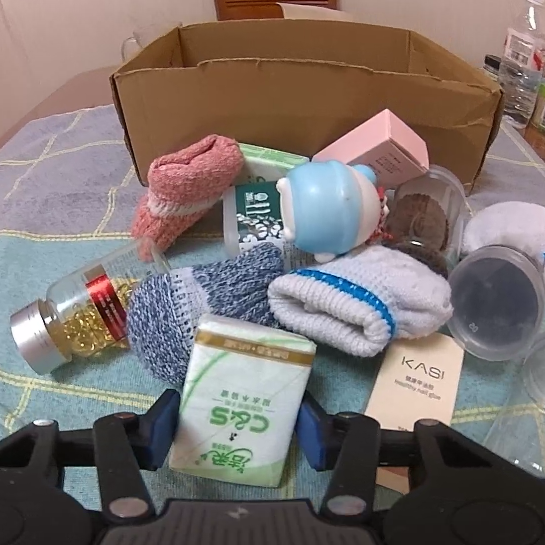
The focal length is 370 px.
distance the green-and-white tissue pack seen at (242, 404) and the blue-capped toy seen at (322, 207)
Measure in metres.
About 0.086 m.
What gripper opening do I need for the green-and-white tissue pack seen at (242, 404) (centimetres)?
It's about 4.2 cm across.
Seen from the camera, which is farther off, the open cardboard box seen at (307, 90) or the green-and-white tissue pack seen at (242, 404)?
The open cardboard box is further.
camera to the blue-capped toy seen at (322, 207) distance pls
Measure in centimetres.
Roughly 15.0 cm.
